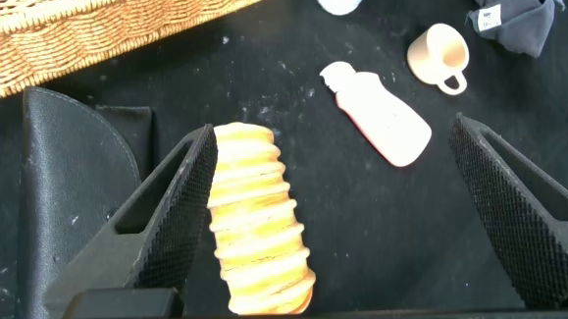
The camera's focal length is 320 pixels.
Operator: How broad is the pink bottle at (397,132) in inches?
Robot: 1.8
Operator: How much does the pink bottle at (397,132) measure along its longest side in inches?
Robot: 4.5
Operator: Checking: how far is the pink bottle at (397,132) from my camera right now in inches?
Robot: 11.4
